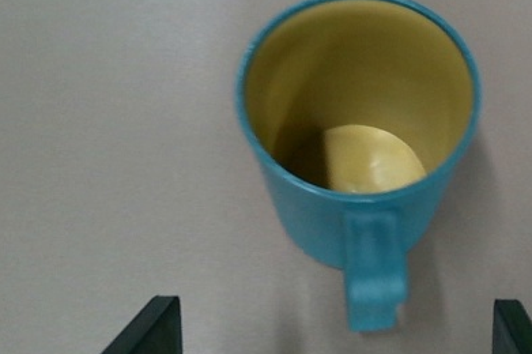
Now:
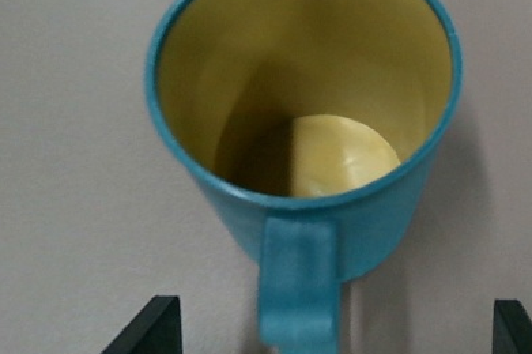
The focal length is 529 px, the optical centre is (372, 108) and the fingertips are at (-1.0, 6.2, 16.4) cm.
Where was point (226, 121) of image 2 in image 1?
[278, 132]
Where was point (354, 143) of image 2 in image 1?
[378, 148]
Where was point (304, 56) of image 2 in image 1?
[338, 77]
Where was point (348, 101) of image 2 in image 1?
[373, 112]
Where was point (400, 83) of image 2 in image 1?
[422, 98]
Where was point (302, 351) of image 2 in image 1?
[367, 317]
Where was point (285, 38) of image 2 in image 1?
[326, 64]
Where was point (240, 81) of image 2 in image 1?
[290, 98]
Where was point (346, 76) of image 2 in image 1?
[373, 93]
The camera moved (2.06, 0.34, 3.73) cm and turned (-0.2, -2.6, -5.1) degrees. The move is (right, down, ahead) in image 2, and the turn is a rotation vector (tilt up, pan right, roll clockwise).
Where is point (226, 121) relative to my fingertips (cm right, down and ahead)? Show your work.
Match in image 1: (278, 132)
Lens distortion: small
Corrected for the turn = (278, 132) rotated by (0.2, 2.6, 5.1) degrees = (301, 123)
Disparity in x = 301 - 226 = 75 px
Pixels from centre = 301 - 372 = -71 px
Depth = (focal length * move right - pixels from centre * move ahead) / disparity = (529 * 2.06 - (-71) * 3.73) / 75 = (1089.74 - (-264.83)) / 75 = 1354.57 / 75 = 18.1 cm
Right of the camera = (x - centre x) * depth / focal length = (226 - 372) * 18.1 / 529 = -5.0 cm
Down from the camera = (y - centre y) * depth / focal length = (121 - 108) * 18.1 / 529 = 0.4 cm
From the fingertips = (right, down, depth) - fingertips = (-5.0, 0.4, 18.1) - (-1.0, 6.2, 16.4) = (-4.0, -5.8, 1.7) cm
Between the fingers? no
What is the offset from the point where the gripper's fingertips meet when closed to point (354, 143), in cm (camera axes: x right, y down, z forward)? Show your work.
Match in image 1: (378, 148)
Lens distortion: small
Corrected for the turn = (378, 148) rotated by (0.2, 2.6, 5.1) degrees = (398, 148)
Disparity in x = 398 - 354 = 44 px
Pixels from centre = 398 - 372 = 26 px
Depth = (focal length * move right - pixels from centre * move ahead) / disparity = (529 * 2.06 - 26 * 3.73) / 44 = (1089.74 - 96.98) / 44 = 992.76 / 44 = 22.6 cm
Right of the camera = (x - centre x) * depth / focal length = (354 - 372) * 22.6 / 529 = -0.8 cm
Down from the camera = (y - centre y) * depth / focal length = (143 - 108) * 22.6 / 529 = 1.5 cm
From the fingertips = (right, down, depth) - fingertips = (-0.8, 1.5, 22.6) - (-1.0, 6.2, 16.4) = (0.2, -4.7, 6.2) cm
Between the fingers? no
